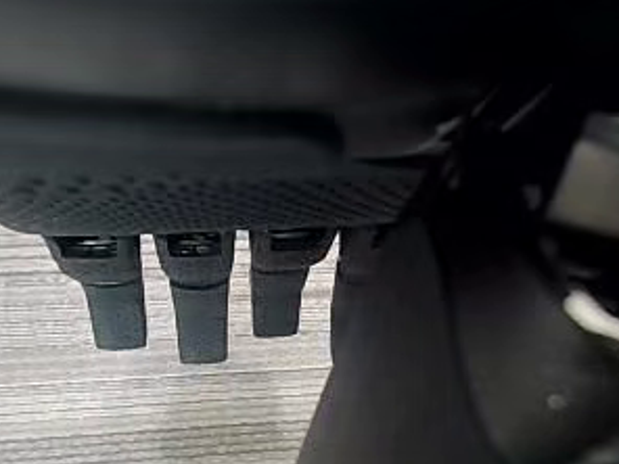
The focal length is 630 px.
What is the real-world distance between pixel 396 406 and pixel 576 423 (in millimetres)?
18

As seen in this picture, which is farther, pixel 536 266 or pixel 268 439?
pixel 268 439

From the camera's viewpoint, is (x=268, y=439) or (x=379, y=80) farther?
(x=268, y=439)

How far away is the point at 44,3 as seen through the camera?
53 millimetres

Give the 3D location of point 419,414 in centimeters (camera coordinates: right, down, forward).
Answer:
(1.0, 1.7, 6.0)

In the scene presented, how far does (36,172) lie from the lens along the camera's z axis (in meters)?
0.07

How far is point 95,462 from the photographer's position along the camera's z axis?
1.678 feet

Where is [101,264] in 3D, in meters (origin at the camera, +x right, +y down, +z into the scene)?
(-0.041, 0.006, 0.122)

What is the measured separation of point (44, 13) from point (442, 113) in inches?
1.47

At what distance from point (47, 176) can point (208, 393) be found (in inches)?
19.64

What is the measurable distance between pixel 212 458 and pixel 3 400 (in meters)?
0.19

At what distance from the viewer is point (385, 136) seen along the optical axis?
0.07 meters

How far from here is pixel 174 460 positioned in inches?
20.64

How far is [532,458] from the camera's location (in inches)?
2.00

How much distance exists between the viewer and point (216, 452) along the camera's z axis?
1.743 feet

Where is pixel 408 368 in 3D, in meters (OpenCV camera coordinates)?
(0.010, 0.014, 0.063)

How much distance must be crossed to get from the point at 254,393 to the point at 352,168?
501 millimetres

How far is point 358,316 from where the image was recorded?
77 mm

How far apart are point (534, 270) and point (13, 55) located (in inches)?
1.93

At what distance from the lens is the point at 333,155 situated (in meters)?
0.07

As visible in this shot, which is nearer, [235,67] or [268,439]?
[235,67]
